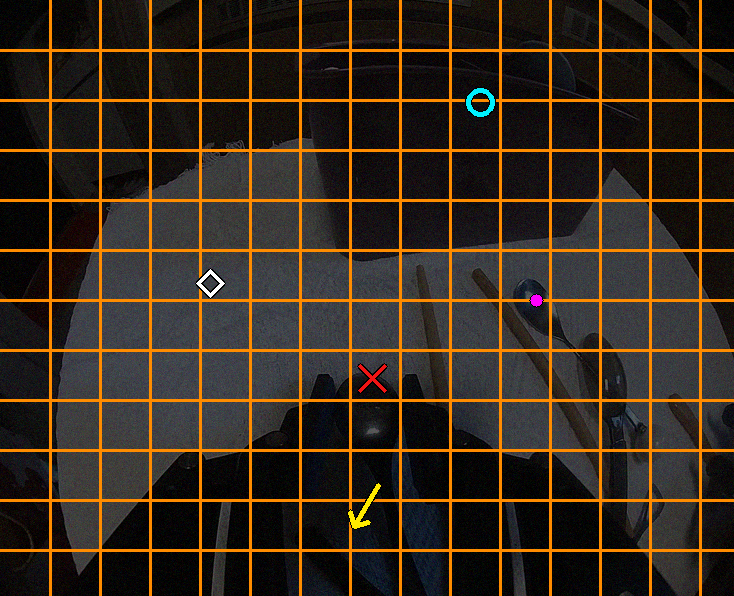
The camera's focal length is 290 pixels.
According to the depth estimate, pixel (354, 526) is 9.3cm from the camera.
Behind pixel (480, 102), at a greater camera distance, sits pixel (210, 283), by 7.1cm.
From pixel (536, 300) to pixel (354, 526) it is 14.2cm.
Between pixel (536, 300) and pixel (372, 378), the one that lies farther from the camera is pixel (536, 300).
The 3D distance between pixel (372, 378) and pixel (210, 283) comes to 11.3cm.
